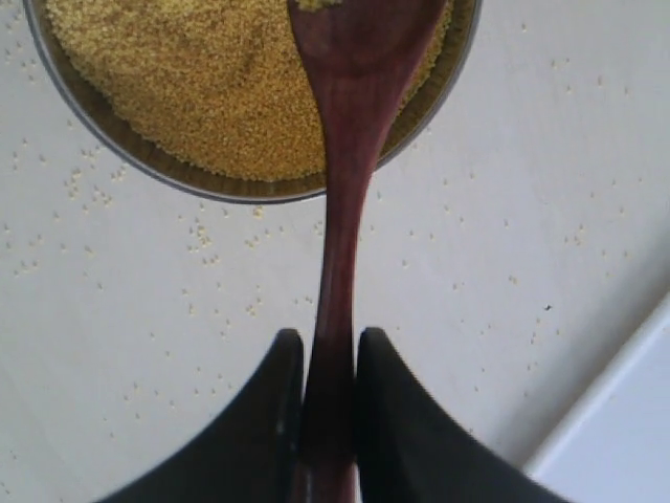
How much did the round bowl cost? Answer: The photo can't show what the bowl cost, so I can't tell.
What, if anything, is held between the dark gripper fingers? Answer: a dark reddish-brown spoon
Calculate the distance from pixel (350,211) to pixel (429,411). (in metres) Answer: 0.041 m
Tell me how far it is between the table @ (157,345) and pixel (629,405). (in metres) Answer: 0.249 m
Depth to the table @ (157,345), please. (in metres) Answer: 0.256 m
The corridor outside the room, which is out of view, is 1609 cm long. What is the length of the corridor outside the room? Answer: The corridor outside the room is 1609 cm long.
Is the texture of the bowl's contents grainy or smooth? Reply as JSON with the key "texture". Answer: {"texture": "grainy"}
